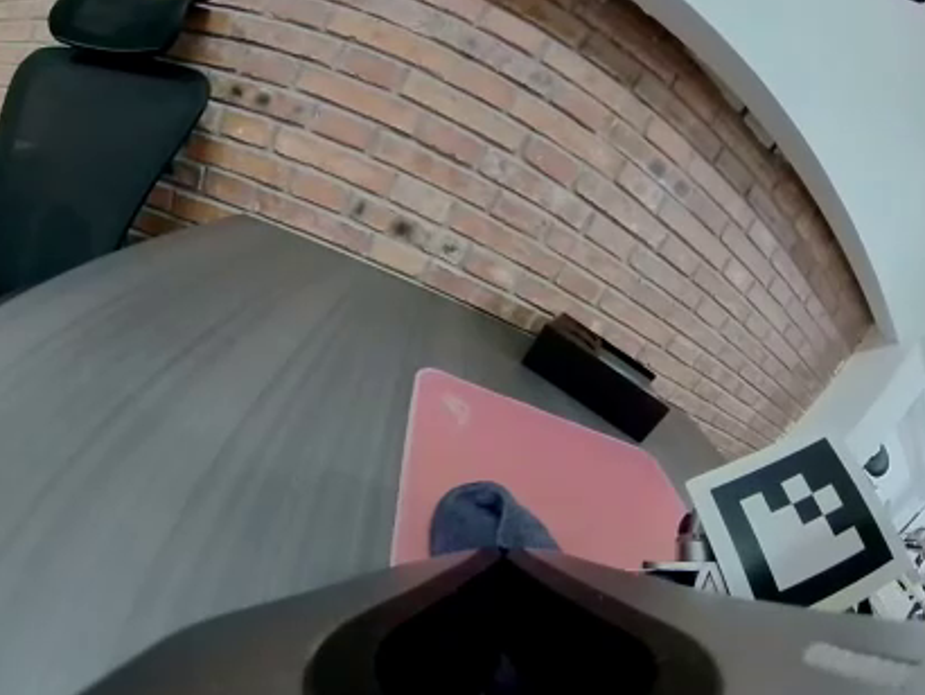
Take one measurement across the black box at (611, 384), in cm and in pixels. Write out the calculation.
Physical span ≈ 25.0 cm
Edge pixels: (539, 335), (662, 419)
Apparent span = √((662 - 539)² + (419 - 335)²) = 149 px
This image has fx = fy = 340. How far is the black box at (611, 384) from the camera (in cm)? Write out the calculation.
Distance from the camera = focal length · physical span / apparent span = 340 · 25.0 / 149 = 57.0 cm
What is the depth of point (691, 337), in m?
0.813
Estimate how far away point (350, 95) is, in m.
0.452
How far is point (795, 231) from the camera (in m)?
0.682
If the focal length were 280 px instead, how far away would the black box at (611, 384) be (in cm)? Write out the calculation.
Distance from the camera = focal length · physical span / apparent span = 280 · 25.0 / 149 = 47.0 cm
